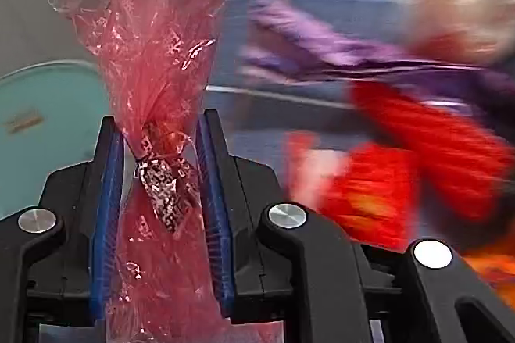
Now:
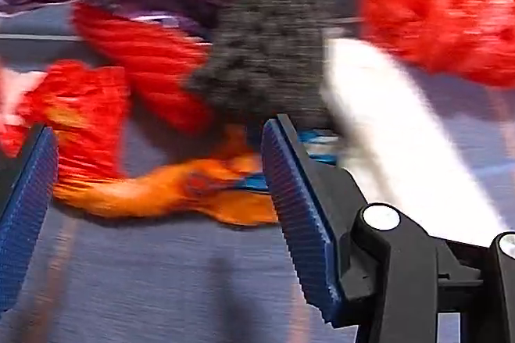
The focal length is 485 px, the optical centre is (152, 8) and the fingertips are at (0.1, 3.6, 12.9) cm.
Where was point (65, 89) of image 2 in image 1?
[367, 174]
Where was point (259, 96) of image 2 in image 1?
out of view
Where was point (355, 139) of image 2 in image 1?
out of view
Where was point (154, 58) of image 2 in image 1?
[451, 149]
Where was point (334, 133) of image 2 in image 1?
out of view
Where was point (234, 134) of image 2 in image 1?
out of view
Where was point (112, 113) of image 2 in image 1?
[403, 199]
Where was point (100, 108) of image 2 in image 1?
[394, 194]
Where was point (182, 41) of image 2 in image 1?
[480, 136]
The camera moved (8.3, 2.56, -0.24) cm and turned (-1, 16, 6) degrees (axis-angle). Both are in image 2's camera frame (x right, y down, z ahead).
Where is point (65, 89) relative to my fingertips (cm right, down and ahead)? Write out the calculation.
Same point in image 1: (367, 174)
Lens distortion: too large to triangulate
Estimated depth ≈ 21.0 cm
Right of the camera ≈ -3.9 cm
Down from the camera ≈ 3.6 cm
Offset = (right, down, depth) - fingertips = (-3.9, 3.6, 21.0) - (0.1, 3.6, 12.9) = (-4.0, 0.0, 8.1) cm
Between the fingers? no
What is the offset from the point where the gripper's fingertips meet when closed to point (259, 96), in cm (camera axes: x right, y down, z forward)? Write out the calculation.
Same point in image 1: out of view, so can't triangulate
Estimated depth ≈ 15.2 cm
Right of the camera ≈ 3.5 cm
Down from the camera ≈ 2.8 cm
Offset = (right, down, depth) - fingertips = (3.5, 2.8, 15.2) - (0.1, 3.6, 12.9) = (3.4, -0.8, 2.3) cm
Between the fingers? no
